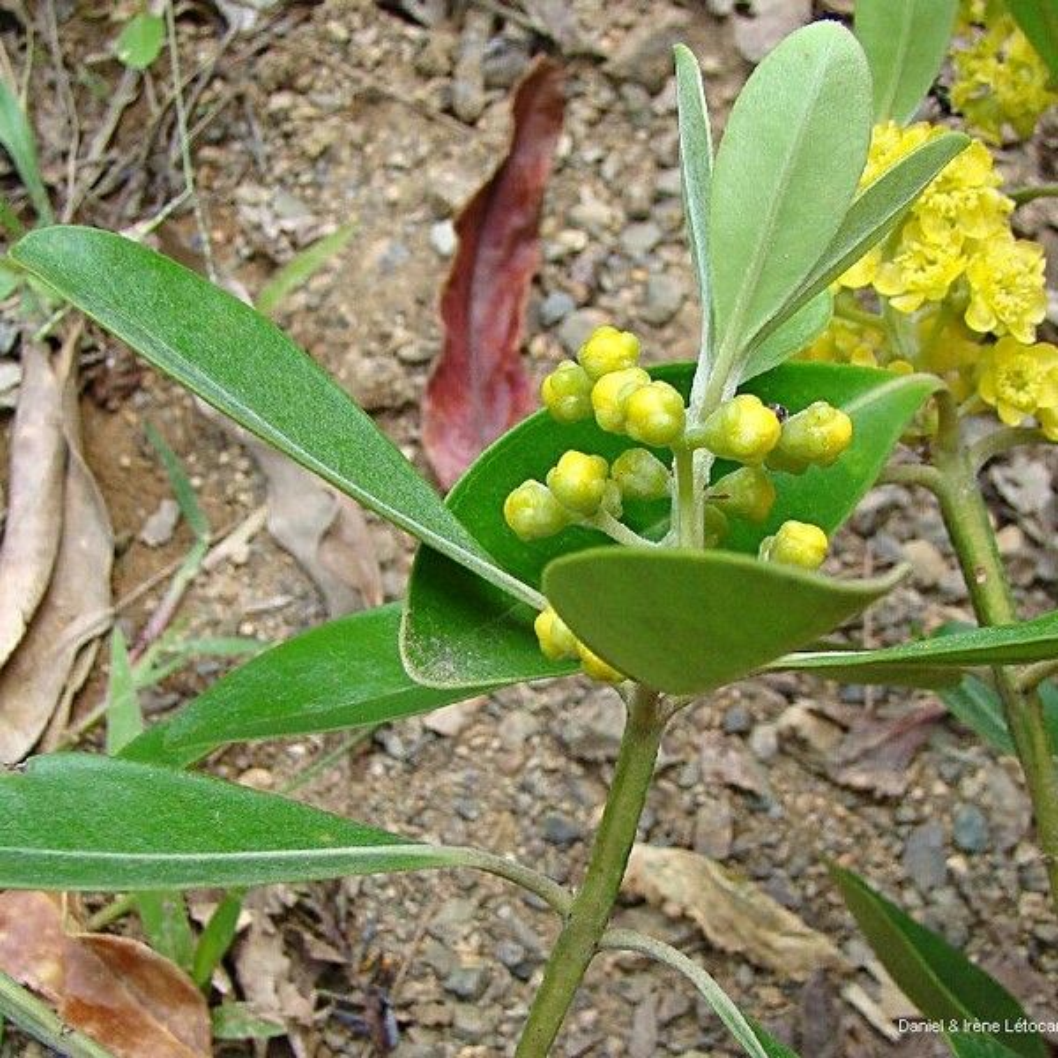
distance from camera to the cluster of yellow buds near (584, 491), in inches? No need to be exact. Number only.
14

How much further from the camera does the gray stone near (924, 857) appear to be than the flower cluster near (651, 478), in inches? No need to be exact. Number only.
7

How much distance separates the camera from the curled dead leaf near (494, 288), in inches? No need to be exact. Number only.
24

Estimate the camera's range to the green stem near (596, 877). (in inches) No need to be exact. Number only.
15

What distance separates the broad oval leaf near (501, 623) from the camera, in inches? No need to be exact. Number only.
16

